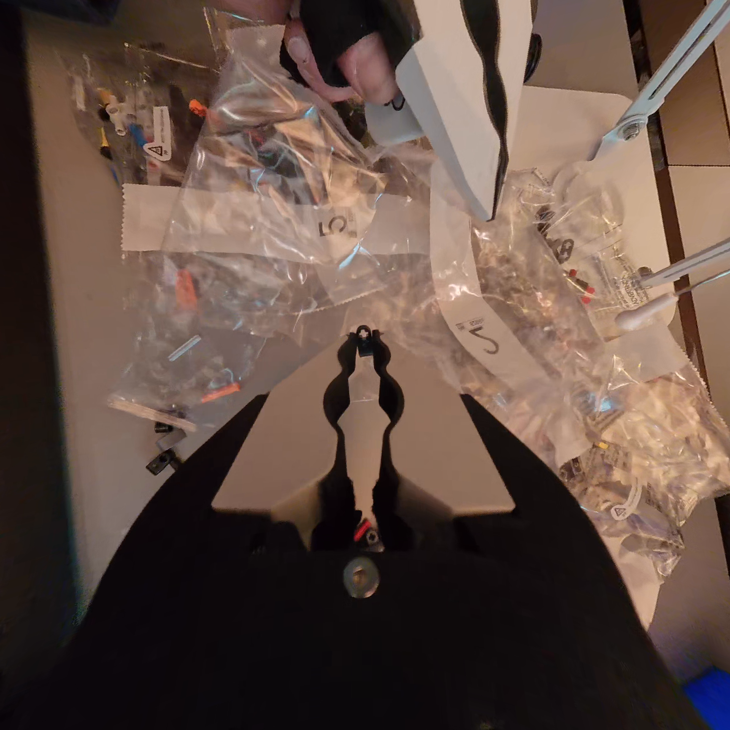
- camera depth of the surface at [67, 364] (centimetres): 19
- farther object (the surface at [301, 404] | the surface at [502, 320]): surface at [502, 320]
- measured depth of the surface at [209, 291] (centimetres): 20
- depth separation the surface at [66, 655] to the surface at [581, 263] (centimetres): 20
